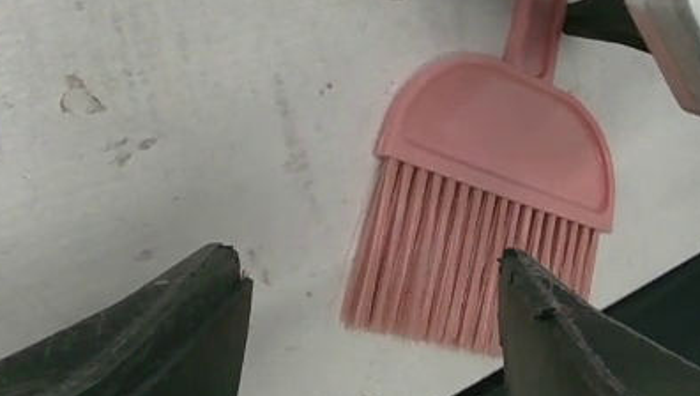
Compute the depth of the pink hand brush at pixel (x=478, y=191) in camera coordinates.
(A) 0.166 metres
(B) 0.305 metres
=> (B)
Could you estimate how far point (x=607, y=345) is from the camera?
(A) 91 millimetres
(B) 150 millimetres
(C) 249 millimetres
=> (A)
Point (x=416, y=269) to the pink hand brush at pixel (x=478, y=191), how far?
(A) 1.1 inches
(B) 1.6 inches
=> (B)
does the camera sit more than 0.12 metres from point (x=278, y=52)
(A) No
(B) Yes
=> (B)
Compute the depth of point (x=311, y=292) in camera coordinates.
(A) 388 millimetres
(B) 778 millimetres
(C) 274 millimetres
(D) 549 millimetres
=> (C)
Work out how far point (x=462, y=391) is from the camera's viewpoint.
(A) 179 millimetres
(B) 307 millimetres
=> (B)
